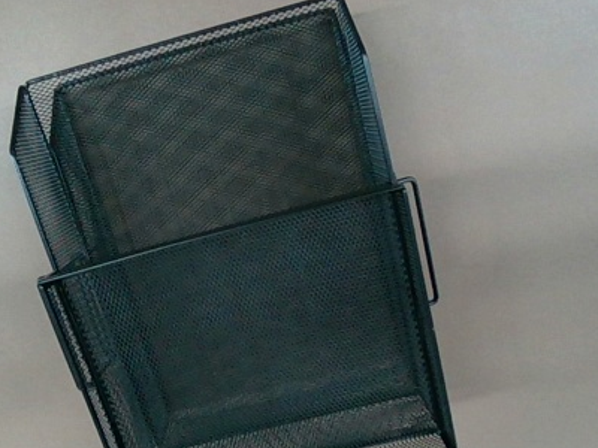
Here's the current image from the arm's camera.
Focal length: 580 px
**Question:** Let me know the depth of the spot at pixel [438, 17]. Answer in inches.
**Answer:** 19.9 inches

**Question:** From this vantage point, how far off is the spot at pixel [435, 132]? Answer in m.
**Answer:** 0.521 meters

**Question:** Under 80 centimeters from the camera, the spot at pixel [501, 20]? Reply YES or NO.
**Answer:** YES

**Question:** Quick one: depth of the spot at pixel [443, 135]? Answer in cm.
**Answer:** 52.2 centimeters

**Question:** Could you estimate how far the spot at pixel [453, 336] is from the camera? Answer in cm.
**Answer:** 55.4 centimeters

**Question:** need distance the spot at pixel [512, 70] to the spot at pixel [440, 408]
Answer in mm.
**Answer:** 291 millimeters

